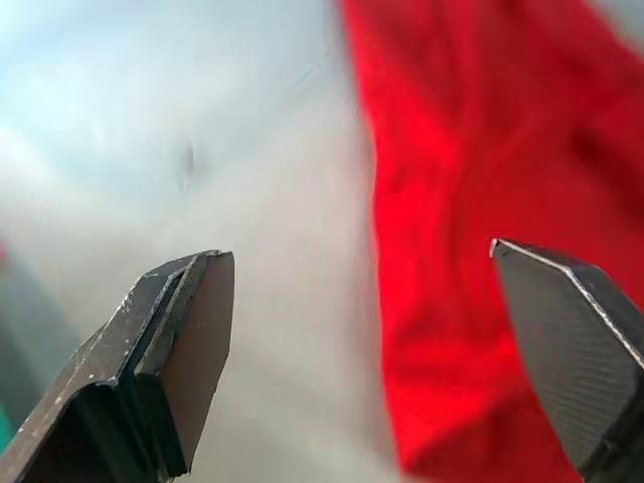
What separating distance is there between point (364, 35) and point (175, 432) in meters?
0.234

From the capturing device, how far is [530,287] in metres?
0.084

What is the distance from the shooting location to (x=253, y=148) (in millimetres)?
199

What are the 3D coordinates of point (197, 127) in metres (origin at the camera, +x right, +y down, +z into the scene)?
(-0.066, -0.059, 0.207)

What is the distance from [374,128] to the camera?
0.208m

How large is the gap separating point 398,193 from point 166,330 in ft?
0.469

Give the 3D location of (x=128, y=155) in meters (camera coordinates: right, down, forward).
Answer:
(-0.095, -0.041, 0.193)

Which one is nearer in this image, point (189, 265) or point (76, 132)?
point (189, 265)

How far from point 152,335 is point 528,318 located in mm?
75

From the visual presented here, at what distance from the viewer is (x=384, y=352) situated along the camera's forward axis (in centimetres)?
13.9

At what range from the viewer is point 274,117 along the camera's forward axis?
0.215 m

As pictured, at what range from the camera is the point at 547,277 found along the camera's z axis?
0.077 m

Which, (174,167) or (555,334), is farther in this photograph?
(174,167)

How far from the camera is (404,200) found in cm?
18.4

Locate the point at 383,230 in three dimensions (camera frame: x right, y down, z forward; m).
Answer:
(0.027, -0.004, 0.175)

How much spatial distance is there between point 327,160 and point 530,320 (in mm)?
132

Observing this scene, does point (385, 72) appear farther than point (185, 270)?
Yes

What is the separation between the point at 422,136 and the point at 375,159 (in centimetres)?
2.7

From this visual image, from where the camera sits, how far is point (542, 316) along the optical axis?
0.258 ft

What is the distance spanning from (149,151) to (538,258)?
0.589 feet

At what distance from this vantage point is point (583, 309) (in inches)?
2.62
